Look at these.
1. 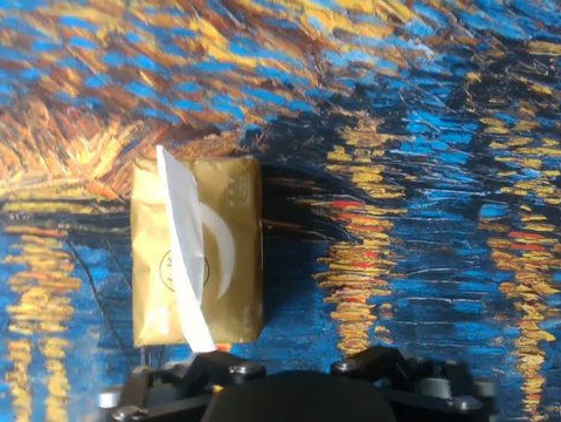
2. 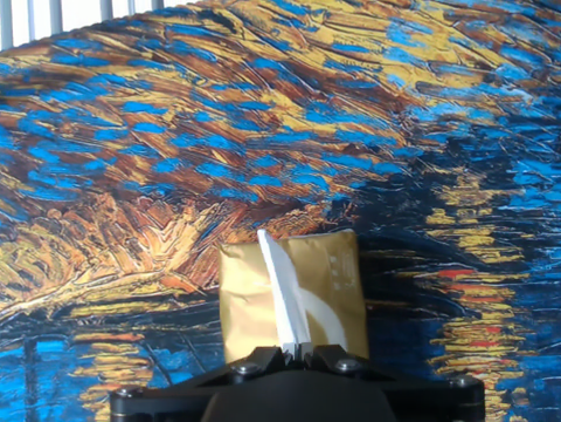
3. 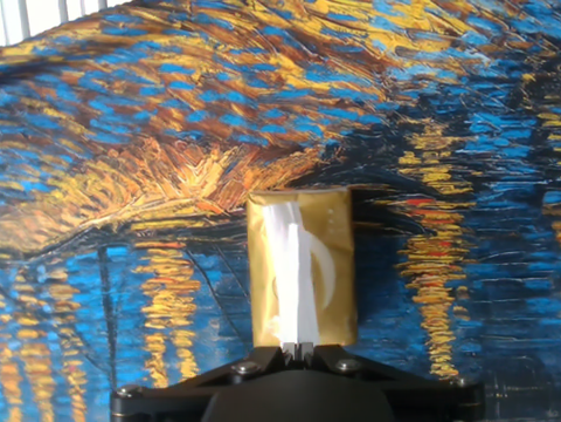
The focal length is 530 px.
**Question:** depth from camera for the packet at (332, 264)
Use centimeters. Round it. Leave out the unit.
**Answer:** 43

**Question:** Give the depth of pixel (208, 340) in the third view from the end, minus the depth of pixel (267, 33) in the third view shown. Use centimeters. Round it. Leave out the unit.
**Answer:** -14

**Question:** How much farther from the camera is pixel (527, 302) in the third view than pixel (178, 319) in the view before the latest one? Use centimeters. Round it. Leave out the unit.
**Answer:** 8

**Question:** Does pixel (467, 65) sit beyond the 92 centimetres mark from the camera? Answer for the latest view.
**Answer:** Nope.

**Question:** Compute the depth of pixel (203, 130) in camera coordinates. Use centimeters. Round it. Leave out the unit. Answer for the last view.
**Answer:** 49

